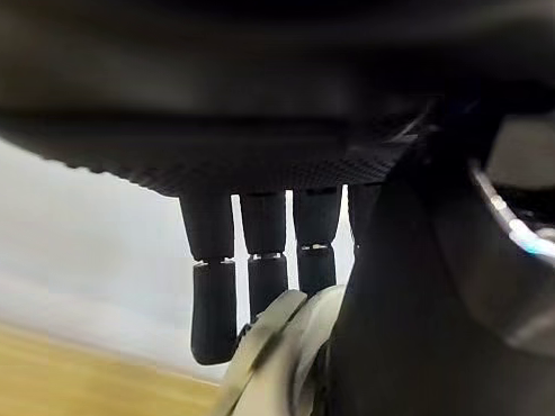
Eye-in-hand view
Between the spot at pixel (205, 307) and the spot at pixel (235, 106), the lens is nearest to the spot at pixel (235, 106).
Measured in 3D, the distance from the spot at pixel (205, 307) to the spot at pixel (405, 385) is 87 mm.
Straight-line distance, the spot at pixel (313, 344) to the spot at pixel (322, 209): 58 mm.
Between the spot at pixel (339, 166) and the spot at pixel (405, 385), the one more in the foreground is the spot at pixel (405, 385).
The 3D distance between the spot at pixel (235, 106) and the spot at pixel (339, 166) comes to 34 mm.
